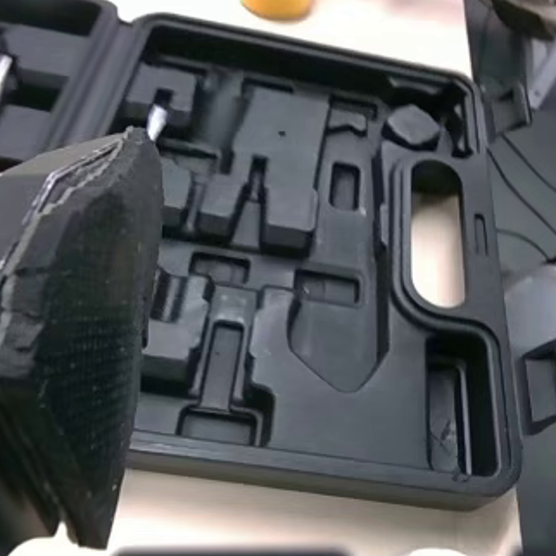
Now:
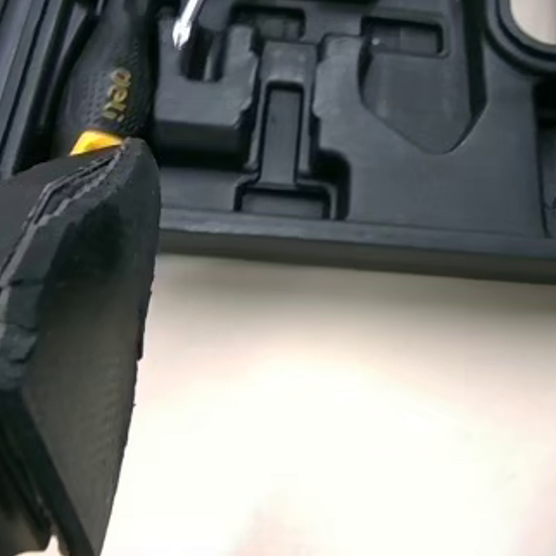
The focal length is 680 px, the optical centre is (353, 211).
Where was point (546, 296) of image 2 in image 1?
[430, 516]
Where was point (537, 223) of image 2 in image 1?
[421, 456]
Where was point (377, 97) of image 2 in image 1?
[302, 339]
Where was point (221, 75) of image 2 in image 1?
[178, 316]
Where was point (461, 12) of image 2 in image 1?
[375, 271]
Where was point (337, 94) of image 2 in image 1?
[270, 338]
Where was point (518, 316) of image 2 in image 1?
[406, 534]
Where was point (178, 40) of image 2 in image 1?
hidden
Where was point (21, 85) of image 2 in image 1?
hidden
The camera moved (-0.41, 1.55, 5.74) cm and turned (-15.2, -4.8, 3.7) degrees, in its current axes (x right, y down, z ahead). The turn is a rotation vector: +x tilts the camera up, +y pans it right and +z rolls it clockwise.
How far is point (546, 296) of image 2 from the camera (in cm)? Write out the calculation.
Same point in image 1: (430, 516)
Lens distortion: small
With the camera's turn undone = (430, 516) rotated by (15.2, 4.8, -3.7) degrees = (493, 314)
Disparity in x = 493 - 546 = -53 px
Pixels from centre = 493 - 353 = 140 px
Depth = (focal length * move right - pixels from centre * move ahead) / disparity = (680 * (-0.41) - 140 * 5.74) / (-53) = (-278.8 - 803.6) / (-53) = -1082.4 / (-53) = 20.4 cm
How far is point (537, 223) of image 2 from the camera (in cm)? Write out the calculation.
Same point in image 1: (421, 456)
Lens distortion: small
With the camera's turn undone = (421, 456) rotated by (15.2, 4.8, -3.7) degrees = (483, 261)
Disparity in x = 483 - 537 = -54 px
Pixels from centre = 483 - 353 = 130 px
Depth = (focal length * move right - pixels from centre * move ahead) / disparity = (680 * (-0.41) - 130 * 5.74) / (-54) = (-278.8 - 746.2) / (-54) = -1025 / (-54) = 19.0 cm
